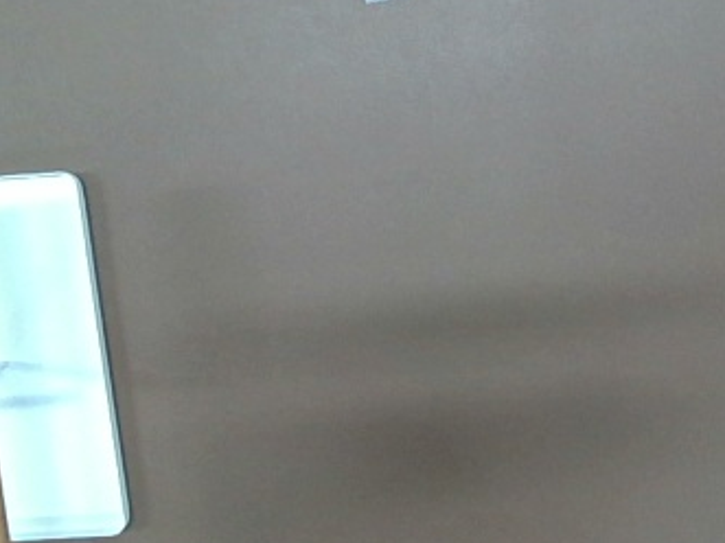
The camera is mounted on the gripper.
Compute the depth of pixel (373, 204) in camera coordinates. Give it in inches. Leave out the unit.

21.1

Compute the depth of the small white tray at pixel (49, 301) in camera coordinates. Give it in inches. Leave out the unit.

22.5

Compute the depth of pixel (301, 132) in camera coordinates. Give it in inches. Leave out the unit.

21.1

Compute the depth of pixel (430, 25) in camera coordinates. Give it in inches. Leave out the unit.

20.2

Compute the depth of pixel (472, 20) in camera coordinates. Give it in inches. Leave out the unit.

20.1

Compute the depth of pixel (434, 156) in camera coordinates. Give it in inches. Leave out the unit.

20.7

